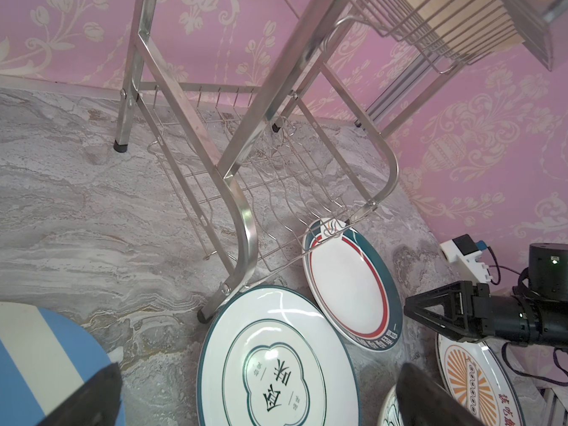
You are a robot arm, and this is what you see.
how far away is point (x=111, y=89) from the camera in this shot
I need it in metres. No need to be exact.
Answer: 0.40 metres
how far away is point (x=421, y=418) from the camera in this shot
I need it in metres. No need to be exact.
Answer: 0.09 metres
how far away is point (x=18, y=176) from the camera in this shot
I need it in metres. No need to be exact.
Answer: 0.27 metres
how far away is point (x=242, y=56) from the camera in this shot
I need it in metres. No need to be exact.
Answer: 0.49 metres
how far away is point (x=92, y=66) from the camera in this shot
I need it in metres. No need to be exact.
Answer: 0.38 metres
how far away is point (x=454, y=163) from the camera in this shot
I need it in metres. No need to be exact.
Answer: 0.75 metres
